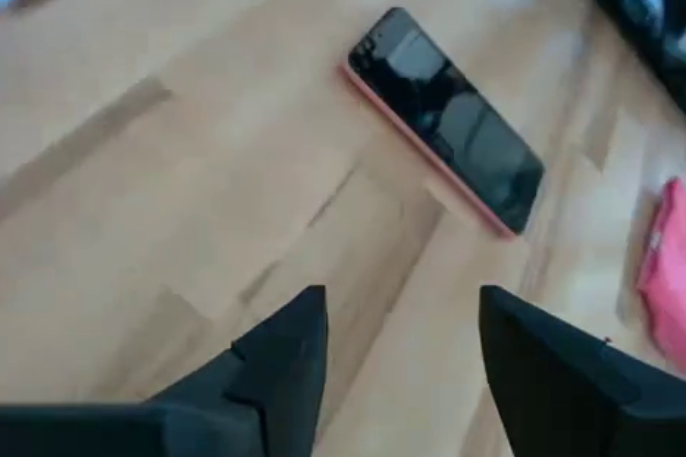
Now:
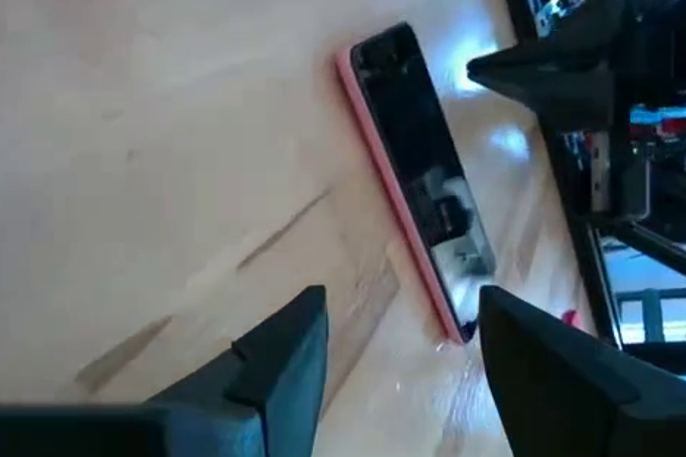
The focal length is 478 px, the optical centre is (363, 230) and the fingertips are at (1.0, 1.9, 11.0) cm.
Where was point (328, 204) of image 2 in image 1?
[363, 169]
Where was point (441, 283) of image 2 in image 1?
[482, 199]
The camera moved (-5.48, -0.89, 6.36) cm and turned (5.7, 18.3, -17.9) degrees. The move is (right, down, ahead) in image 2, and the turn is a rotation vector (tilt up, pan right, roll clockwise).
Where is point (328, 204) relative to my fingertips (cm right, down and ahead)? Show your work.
Match in image 1: (363, 169)
Lens distortion: small
Corrected for the turn = (363, 169) rotated by (-5.7, -18.3, 17.9) degrees = (221, 193)
Parallax in x = 221 - 328 = -107 px
Pixels from centre = 221 - 363 = -142 px
Depth = (focal length * move right - pixels from centre * move ahead) / parallax = (478 * (-5.48) - (-142) * 6.36) / (-107) = (-2619.44 - (-903.12)) / (-107) = -1716.32 / (-107) = 16.0 cm
Right of the camera = (x - centre x) * depth / focal length = (328 - 363) * 16.0 / 478 = -1.2 cm
Down from the camera = (y - centre y) * depth / focal length = (204 - 230) * 16.0 / 478 = -0.9 cm
Offset = (right, down, depth) - fingertips = (-1.2, -0.9, 16.0) - (1.0, 1.9, 11.0) = (-2.2, -2.8, 5.0) cm
If I closed now, would that point be between the fingertips? no
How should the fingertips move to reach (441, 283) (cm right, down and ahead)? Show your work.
Match in image 1: (482, 199)
Lens distortion: small
Corrected for the turn = (482, 199) rotated by (-5.7, -18.3, 17.9) degrees = (326, 260)
Parallax in x = 326 - 441 = -115 px
Pixels from centre = 326 - 363 = -37 px
Depth = (focal length * move right - pixels from centre * move ahead) / parallax = (478 * (-5.48) - (-37) * 6.36) / (-115) = (-2619.44 - (-235.32)) / (-115) = -2384.12 / (-115) = 20.7 cm
Right of the camera = (x - centre x) * depth / focal length = (441 - 363) * 20.7 / 478 = 3.4 cm
Down from the camera = (y - centre y) * depth / focal length = (283 - 230) * 20.7 / 478 = 2.3 cm
Offset = (right, down, depth) - fingertips = (3.4, 2.3, 20.7) - (1.0, 1.9, 11.0) = (2.4, 0.4, 9.7) cm
If I closed now, would that point be between the fingertips? no
